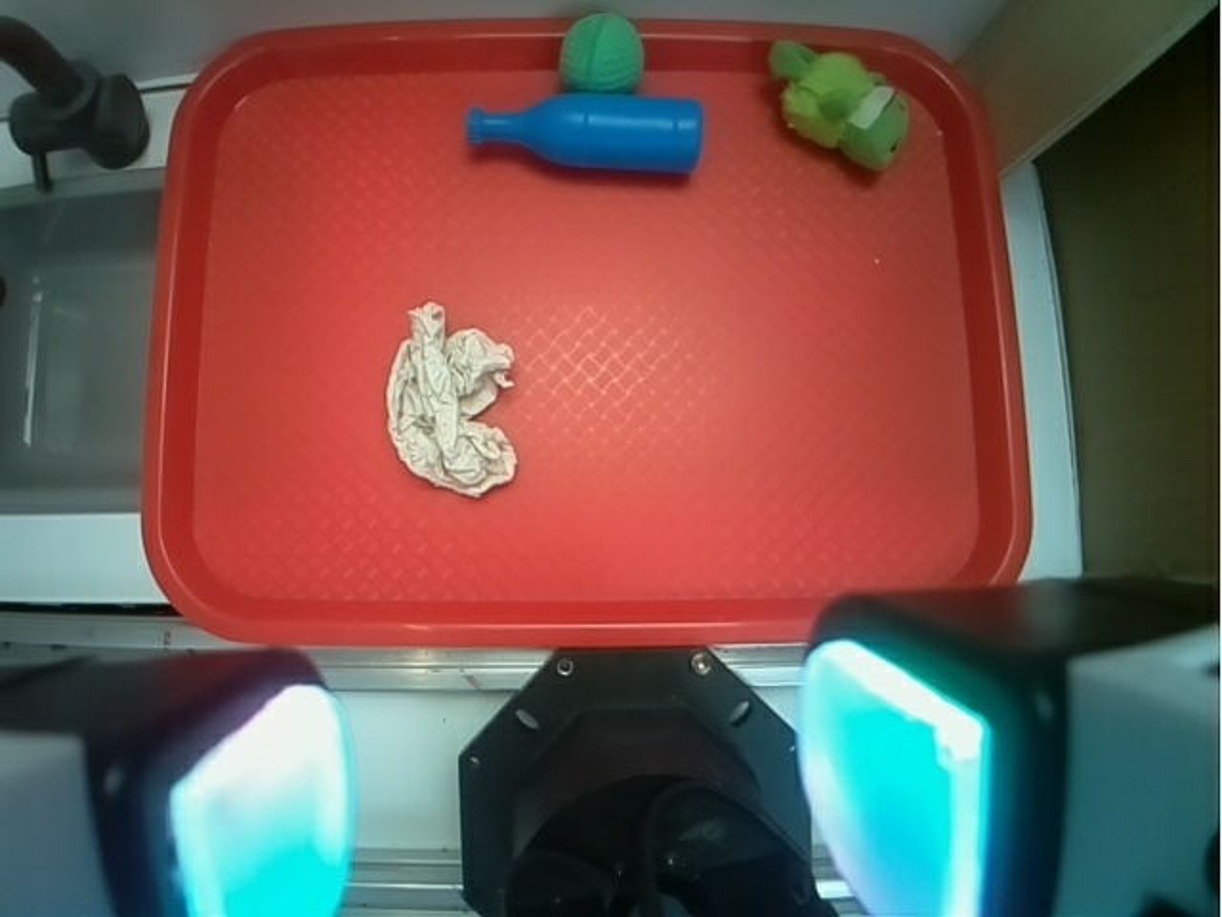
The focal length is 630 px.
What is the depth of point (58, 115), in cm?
27.0
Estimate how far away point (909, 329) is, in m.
0.307
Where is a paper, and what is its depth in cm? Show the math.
Pixel: (453, 402)
Endpoints: (449, 334), (452, 489)
Size in pixels = √((452 − 449)² + (489 − 334)²) = 155 px
Physical size ≈ 7.3 cm
Distance = focal length × physical size / size in pixels = 630 × 7.3 / 155 = 29.7 cm
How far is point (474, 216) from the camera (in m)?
0.308
